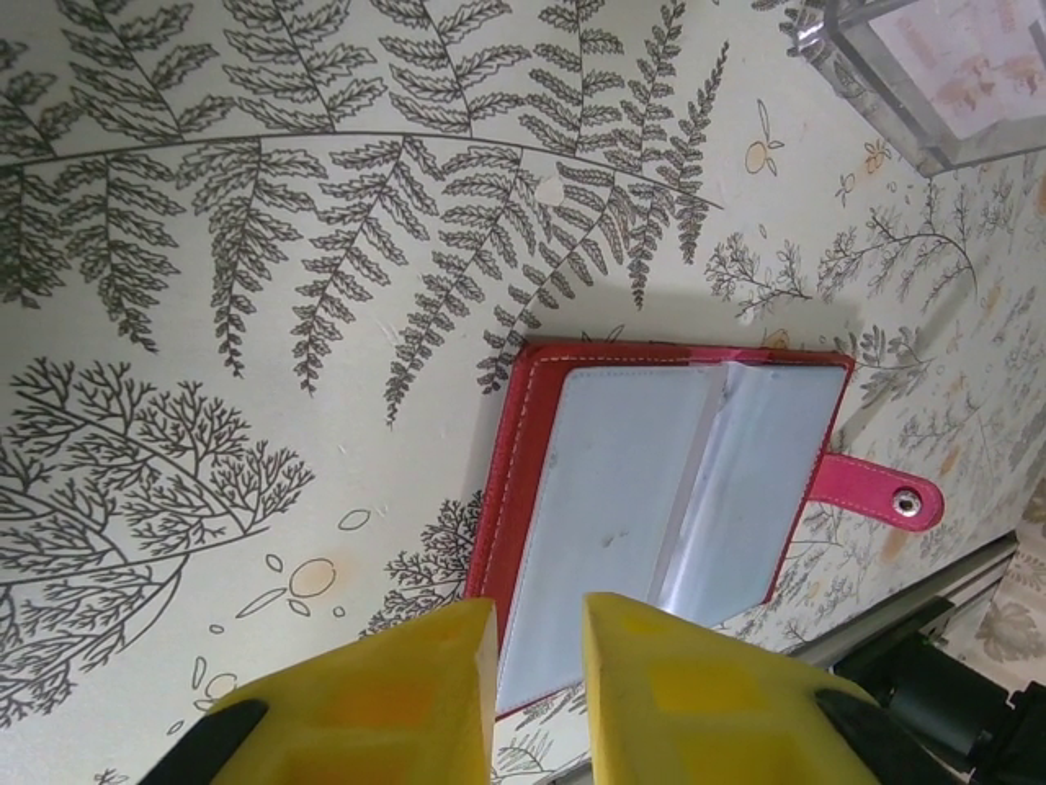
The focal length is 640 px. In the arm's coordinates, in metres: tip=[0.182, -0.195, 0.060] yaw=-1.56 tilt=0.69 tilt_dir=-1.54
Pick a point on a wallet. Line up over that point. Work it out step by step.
Wallet: at (659, 466)
Where the gripper would land: (386, 488)
Offset right in the image ≈ 0.073 m
Offset up in the image ≈ -0.019 m (as if seen from straight overhead; perspective puts the point's pixel above the landing spot)
Image right, in the arm's axes = (cos(yaw), sin(yaw)) = (cos(-1.56), sin(-1.56)) = (0.011, -1.000)
Image up, in the arm's axes = (-sin(yaw), cos(yaw)) = (1.000, 0.011)
Move = offset right × image right + offset up × image up = 0.073 × (0.011, -1.000) + (-0.019) × (1.000, 0.011) = (-0.018, -0.073) m
Goal = tip + move = (0.182, -0.195) + (-0.018, -0.073) = (0.164, -0.268) m
Length of the move = √((-0.018)² + (-0.073)²) = 0.075 m
Lined up before moving (within 0.02 m)? 0.075 ≥ 0.02, so no
